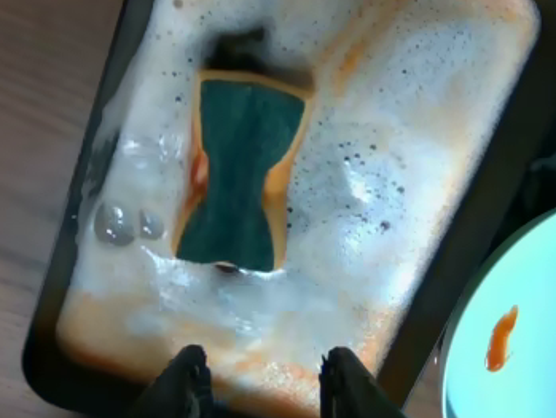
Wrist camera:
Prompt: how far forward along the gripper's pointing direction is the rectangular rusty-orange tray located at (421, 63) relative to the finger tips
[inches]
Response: roughly 7.1 inches

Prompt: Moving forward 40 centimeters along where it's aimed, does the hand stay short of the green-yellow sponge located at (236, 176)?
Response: no

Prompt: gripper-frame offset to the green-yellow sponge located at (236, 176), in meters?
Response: left by 0.012 meters, then down by 0.026 meters, then forward by 0.145 meters

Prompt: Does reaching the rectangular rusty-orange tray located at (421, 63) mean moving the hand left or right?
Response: right

